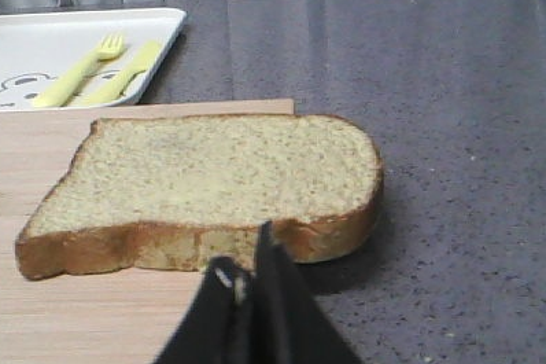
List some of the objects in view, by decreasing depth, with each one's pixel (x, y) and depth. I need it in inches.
yellow fork: [111, 46]; 22.9 in
yellow knife: [147, 55]; 22.1 in
bread slice: [179, 192]; 10.9 in

